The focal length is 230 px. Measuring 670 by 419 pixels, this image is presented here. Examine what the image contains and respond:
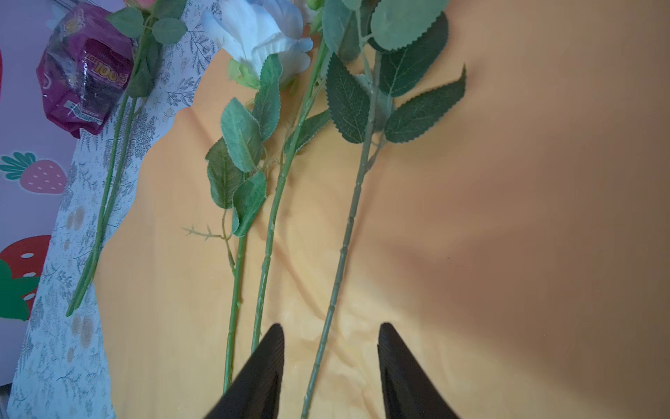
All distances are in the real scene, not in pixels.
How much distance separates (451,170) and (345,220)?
0.07m

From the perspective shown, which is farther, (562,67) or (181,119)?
(181,119)

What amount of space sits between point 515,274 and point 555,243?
0.072 feet

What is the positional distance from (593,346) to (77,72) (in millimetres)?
593

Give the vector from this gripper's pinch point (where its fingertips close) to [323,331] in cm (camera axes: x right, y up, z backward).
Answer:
(-0.4, -2.8, -6.1)

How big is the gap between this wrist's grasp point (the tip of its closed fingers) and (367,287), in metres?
0.06

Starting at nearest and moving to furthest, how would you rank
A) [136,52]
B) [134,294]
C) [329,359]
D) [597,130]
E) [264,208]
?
[597,130] → [329,359] → [264,208] → [134,294] → [136,52]

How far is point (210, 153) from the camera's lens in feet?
0.63

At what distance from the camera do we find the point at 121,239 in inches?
12.34

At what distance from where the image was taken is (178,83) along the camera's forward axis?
0.31m

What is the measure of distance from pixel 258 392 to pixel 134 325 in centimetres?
30.1

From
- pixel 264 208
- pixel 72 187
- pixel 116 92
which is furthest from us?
pixel 72 187

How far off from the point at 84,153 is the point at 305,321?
53.5cm

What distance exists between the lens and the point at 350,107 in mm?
153

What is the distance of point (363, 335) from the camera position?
145 mm

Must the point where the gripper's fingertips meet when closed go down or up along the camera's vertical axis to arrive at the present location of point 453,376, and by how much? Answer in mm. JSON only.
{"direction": "down", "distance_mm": 32}

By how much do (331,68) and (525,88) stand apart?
0.11 m

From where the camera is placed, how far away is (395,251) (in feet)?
0.47

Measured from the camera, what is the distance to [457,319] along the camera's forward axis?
0.405ft

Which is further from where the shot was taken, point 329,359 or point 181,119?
point 181,119

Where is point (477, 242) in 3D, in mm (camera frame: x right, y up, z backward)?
(78, -19, -124)

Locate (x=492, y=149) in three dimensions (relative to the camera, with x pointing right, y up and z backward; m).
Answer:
(0.088, 0.028, -0.127)

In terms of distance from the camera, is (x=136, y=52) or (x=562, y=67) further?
(x=136, y=52)

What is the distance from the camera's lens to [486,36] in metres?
0.14

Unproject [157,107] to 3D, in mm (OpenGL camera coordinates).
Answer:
(-239, 125, -324)

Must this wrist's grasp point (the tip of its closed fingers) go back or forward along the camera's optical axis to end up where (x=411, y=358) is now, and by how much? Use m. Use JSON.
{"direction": "back", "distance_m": 0.021}

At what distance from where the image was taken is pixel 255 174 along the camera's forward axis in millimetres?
191
